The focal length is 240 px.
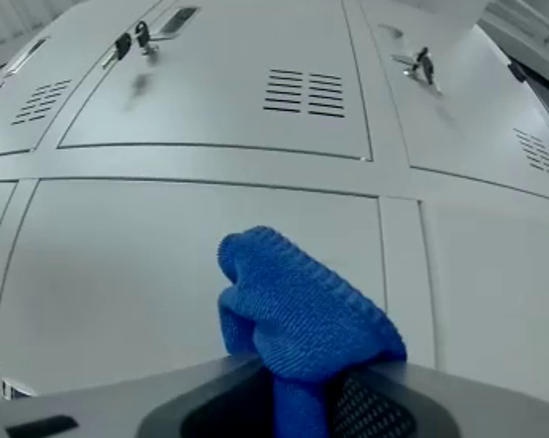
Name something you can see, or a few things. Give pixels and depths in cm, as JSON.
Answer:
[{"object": "cloth", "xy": [303, 311], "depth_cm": 8.0}, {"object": "lockers", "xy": [188, 265], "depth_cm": 13.0}]

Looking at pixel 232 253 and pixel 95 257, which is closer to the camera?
pixel 232 253

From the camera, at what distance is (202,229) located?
14.0 cm

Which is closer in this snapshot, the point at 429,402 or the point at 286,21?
the point at 429,402

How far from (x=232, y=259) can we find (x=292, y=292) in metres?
0.031

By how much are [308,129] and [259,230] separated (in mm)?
107

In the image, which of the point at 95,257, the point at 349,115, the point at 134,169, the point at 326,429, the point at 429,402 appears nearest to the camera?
the point at 429,402

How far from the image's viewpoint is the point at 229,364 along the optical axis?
0.283 ft

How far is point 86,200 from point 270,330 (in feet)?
0.512

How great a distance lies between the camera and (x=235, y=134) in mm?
173

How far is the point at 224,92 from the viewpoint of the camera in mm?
195

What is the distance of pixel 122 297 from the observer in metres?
0.122

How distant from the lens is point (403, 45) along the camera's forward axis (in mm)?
259

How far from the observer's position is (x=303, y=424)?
0.076 metres

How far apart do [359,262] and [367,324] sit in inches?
2.34

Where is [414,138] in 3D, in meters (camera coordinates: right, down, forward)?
(0.117, -0.070, 0.178)

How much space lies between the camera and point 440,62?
0.250 metres

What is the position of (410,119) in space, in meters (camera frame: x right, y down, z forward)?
(0.120, -0.092, 0.189)
